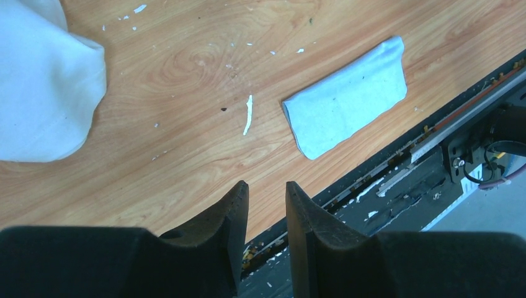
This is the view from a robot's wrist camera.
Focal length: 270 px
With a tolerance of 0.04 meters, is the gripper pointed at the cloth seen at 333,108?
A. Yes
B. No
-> B.
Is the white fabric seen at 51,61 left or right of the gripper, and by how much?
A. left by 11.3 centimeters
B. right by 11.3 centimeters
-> A.
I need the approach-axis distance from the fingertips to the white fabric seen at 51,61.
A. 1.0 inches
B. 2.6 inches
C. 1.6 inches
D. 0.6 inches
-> C.
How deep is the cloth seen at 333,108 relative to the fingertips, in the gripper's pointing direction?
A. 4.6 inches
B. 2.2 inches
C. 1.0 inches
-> A.
